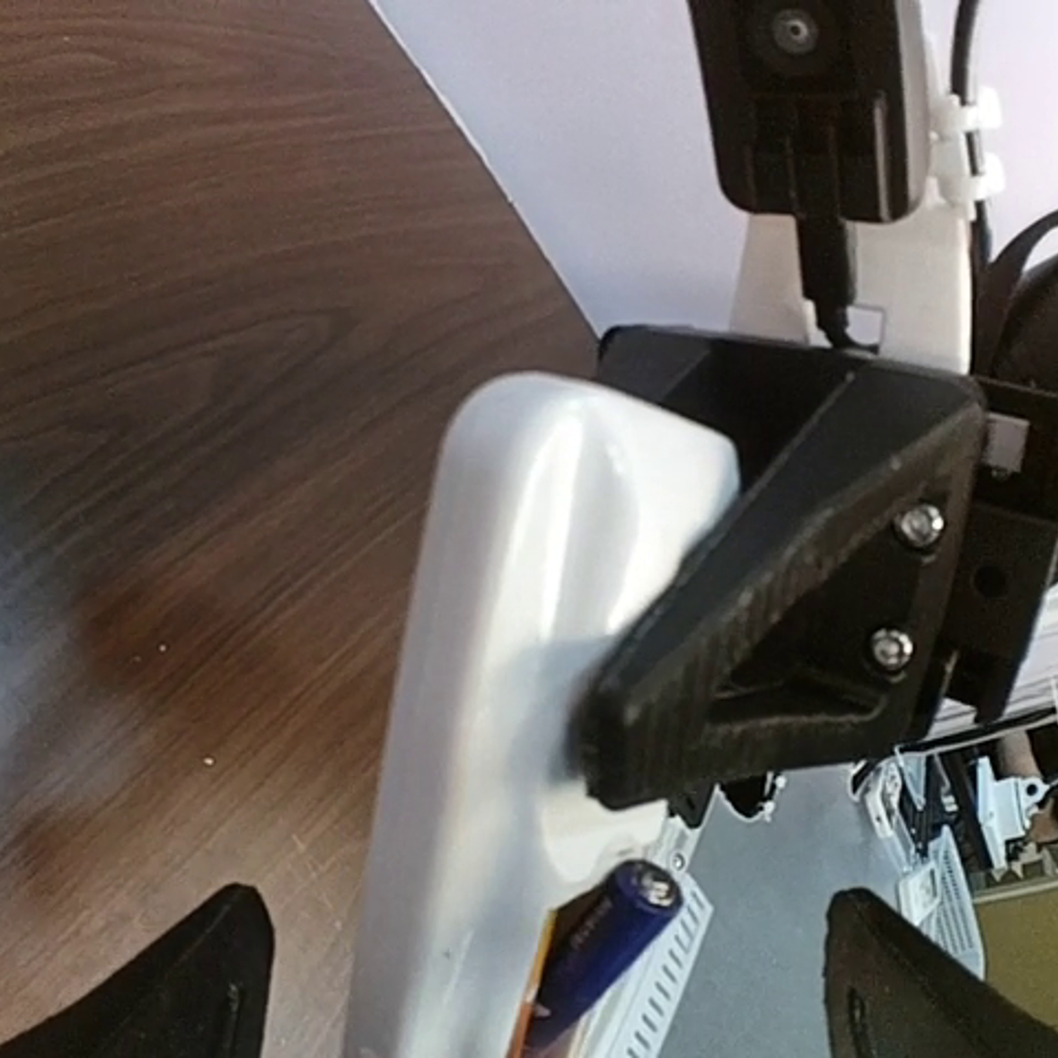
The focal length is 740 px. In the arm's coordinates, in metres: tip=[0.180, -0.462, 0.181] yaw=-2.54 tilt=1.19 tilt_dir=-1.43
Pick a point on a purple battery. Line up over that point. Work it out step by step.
Purple battery: at (605, 937)
Spot straight below the gripper: (546, 936)
Error right in the picture ~ 0.000 m
Error up in the picture ~ 0.000 m
Picture right, in the arm's axes = (cos(yaw), sin(yaw)) = (cos(-2.54), sin(-2.54)) = (-0.824, -0.566)
Picture up, in the arm's axes = (-sin(yaw), cos(yaw)) = (0.566, -0.824)
Move = error right * picture right + error up * picture up = 0.000 * (-0.824, -0.566) + 0.000 * (0.566, -0.824) = (0.000, 0.000) m
New position = tip + move = (0.180, -0.462) + (0.000, 0.000) = (0.180, -0.462) m
Distance to move = sqrt(0.000**2 + 0.000**2) = 0.000 m
Lined up before moving (within 0.02 m)? 0.000 < 0.02, so yes
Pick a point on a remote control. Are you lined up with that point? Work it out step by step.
Remote control: at (499, 662)
Spot straight below the gripper: (546, 936)
Error right in the picture ~ -0.036 m
Error up in the picture ~ 0.024 m
Picture right, in the arm's axes = (cos(yaw), sin(yaw)) = (cos(-2.54), sin(-2.54)) = (-0.824, -0.566)
Picture up, in the arm's axes = (-sin(yaw), cos(yaw)) = (0.566, -0.824)
Move = error right * picture right + error up * picture up = -0.036 * (-0.824, -0.566) + 0.024 * (0.566, -0.824) = (0.043, 0.001) m
New position = tip + move = (0.180, -0.462) + (0.043, 0.001) = (0.223, -0.461) m
Distance to move = sqrt(0.043**2 + 0.001**2) = 0.043 m
Lined up (within 0.02 m)? 0.043 >= 0.02, so no
